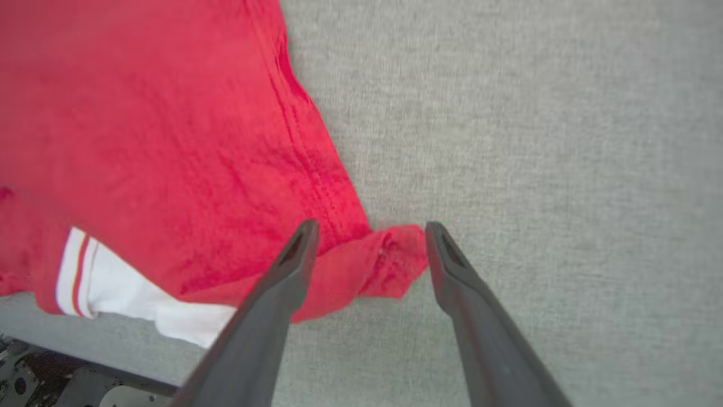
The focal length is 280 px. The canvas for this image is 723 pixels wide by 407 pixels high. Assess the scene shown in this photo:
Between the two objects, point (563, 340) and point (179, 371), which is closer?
point (563, 340)

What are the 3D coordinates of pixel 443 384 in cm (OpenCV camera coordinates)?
(3.9, 8.6, 13.0)

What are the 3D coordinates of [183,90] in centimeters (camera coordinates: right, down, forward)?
(-9.0, -5.6, 13.9)

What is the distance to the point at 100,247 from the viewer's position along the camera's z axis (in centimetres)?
14.9

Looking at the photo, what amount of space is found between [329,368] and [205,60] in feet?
0.546

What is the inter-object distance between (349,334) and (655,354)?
0.466 ft

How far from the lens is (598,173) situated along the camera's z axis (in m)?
0.123

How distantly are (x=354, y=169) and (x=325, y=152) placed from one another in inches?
0.62

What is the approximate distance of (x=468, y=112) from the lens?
0.422ft

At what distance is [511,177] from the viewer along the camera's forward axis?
0.413 feet

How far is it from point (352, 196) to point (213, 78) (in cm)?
9.2

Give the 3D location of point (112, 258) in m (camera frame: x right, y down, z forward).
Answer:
(-0.136, 0.031, 0.149)

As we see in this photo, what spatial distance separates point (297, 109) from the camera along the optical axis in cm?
13.3

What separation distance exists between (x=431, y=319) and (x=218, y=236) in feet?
0.366

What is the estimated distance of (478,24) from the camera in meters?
0.130

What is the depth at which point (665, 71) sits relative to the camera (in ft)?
0.401

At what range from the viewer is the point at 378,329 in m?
0.134

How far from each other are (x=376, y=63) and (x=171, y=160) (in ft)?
0.377

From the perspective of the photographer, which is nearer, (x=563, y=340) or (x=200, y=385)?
(x=200, y=385)

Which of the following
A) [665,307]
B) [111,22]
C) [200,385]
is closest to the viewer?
[200,385]

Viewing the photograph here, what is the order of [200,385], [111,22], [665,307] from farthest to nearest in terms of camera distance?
[111,22]
[665,307]
[200,385]

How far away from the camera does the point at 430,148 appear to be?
13.0cm

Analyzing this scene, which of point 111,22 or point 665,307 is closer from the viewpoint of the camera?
point 665,307
